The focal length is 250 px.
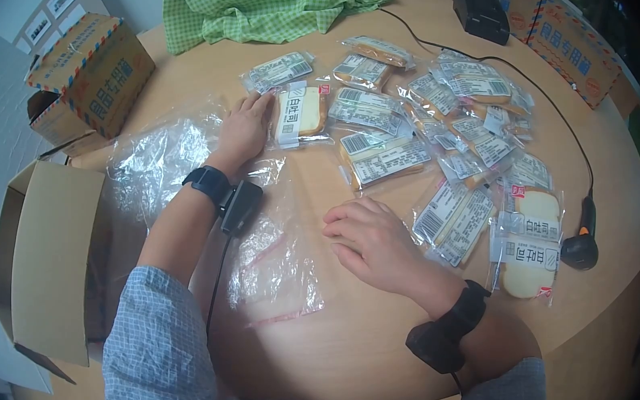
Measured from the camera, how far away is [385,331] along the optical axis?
0.799 ft

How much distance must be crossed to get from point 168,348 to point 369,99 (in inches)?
15.55

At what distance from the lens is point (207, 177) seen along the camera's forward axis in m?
0.27

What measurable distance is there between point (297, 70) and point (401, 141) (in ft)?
0.74

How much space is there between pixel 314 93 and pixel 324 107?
0.123ft

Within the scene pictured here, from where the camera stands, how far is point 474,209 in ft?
0.90

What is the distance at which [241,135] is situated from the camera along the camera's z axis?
32.1cm

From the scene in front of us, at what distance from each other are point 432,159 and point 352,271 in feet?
0.62

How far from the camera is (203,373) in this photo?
6.53 inches

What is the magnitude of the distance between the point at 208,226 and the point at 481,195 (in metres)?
0.35

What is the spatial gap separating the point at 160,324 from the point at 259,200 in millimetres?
199

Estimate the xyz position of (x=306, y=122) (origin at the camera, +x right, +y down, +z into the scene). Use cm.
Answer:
(-1.8, -11.0, 34.0)

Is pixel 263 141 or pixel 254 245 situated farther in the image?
pixel 263 141

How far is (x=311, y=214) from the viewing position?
31.1 centimetres

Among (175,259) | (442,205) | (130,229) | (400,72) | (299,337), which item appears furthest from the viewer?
(400,72)

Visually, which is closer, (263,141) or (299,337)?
(299,337)

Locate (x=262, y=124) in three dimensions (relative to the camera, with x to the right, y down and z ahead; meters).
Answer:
(-0.084, -0.114, 0.351)

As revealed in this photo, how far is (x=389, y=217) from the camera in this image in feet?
0.86

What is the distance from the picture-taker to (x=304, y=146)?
347 mm

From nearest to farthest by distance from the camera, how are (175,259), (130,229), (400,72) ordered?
(175,259) → (130,229) → (400,72)

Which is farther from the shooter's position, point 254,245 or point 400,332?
point 254,245

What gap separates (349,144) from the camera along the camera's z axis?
0.33 metres

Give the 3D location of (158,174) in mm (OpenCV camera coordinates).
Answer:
(-266, -45, 344)
